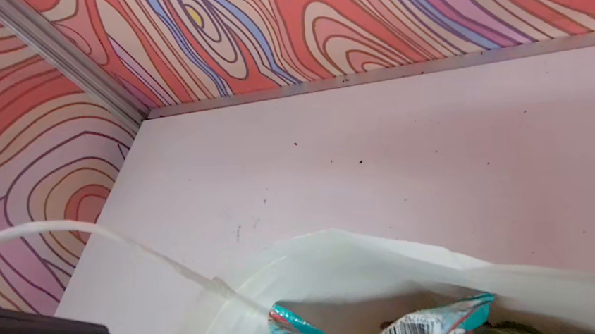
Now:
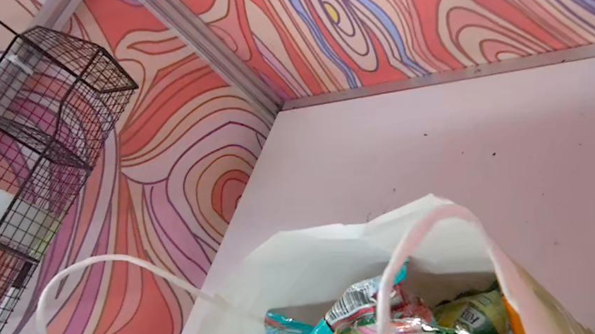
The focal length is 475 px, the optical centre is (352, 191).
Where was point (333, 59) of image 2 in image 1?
[200, 66]
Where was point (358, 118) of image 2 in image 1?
[228, 126]
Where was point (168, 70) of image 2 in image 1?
[4, 73]
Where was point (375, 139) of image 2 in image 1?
[245, 148]
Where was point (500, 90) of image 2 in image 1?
[366, 99]
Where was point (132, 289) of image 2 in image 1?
out of view
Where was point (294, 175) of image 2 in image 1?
[159, 188]
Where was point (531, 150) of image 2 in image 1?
[395, 157]
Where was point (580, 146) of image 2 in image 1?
[437, 152]
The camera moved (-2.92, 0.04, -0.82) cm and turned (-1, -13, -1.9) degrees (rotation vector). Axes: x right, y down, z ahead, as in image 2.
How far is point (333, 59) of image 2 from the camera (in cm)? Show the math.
Match in image 1: (200, 66)
Lens distortion: small, but non-square pixels can throw off triangulation
Depth: about 79.9 cm
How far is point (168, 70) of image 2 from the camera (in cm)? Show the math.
Match in image 1: (4, 73)
Lens distortion: small, but non-square pixels can throw off triangulation
Depth: about 81.3 cm
